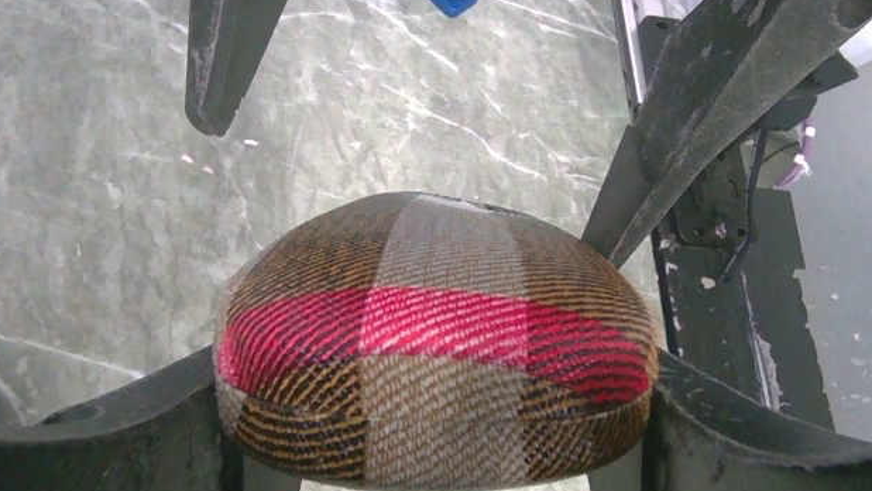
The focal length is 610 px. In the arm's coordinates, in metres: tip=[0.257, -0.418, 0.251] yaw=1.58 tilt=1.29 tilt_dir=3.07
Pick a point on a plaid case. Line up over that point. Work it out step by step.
Plaid case: pixel (435, 356)
Going straight down, the gripper lands at: (365, 407)
Offset right in the picture ≈ -0.018 m (as if seen from straight overhead; perspective puts the point's pixel right of the landing spot)
Offset up in the picture ≈ -0.028 m (as if seen from straight overhead; perspective puts the point's pixel above the landing spot)
Picture right, in the arm's axes = (cos(yaw), sin(yaw)) = (cos(1.58), sin(1.58)) = (-0.009, 1.000)
Picture up, in the arm's axes = (-sin(yaw), cos(yaw)) = (-1.000, -0.009)
Move = offset right × picture right + offset up × picture up = -0.018 × (-0.009, 1.000) + (-0.028) × (-1.000, -0.009) = (0.028, -0.018) m
Goal = tip + move = (0.257, -0.418) + (0.028, -0.018) = (0.285, -0.436) m
Distance to move = √(0.028² + (-0.018)²) = 0.033 m
Already lined up (within 0.02 m)? 0.033 ≥ 0.02, so no
